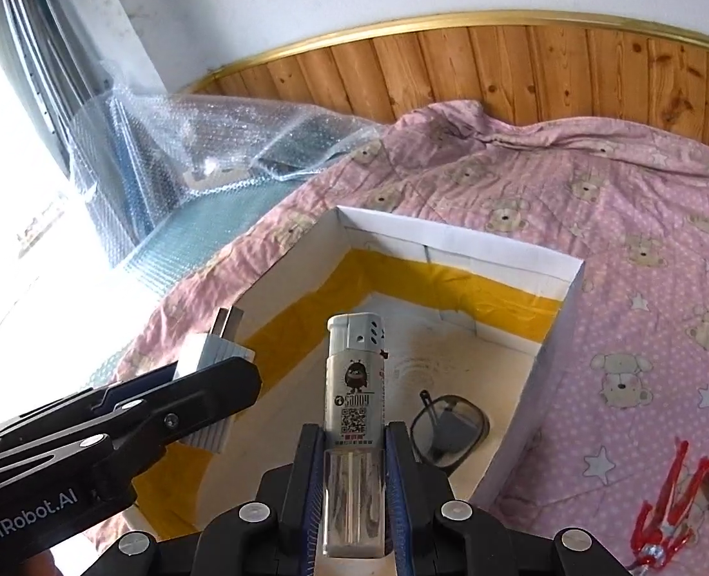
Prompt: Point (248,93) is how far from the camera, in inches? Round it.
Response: 34

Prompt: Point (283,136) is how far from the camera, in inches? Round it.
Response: 28

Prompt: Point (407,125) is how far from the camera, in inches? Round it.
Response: 25

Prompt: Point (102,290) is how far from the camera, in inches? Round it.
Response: 29

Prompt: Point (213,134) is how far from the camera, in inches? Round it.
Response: 31

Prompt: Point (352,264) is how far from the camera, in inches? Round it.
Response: 16

